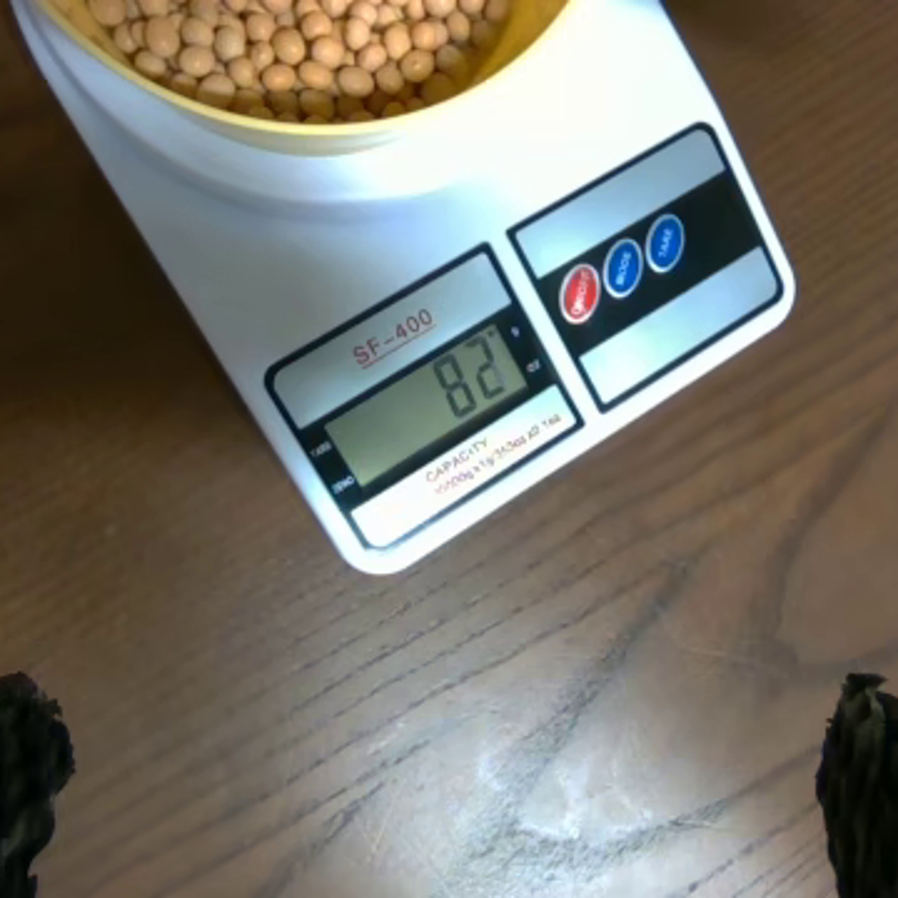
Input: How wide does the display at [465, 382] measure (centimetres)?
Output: It measures about 1.8 cm.
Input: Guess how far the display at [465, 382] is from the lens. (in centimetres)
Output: Estimated at 21.2 cm.
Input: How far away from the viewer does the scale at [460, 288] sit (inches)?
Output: 8.2 in, roughly.
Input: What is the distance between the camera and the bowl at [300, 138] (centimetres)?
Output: About 16.2 cm from the camera.
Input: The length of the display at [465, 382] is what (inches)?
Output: Approximately 2.0 in.
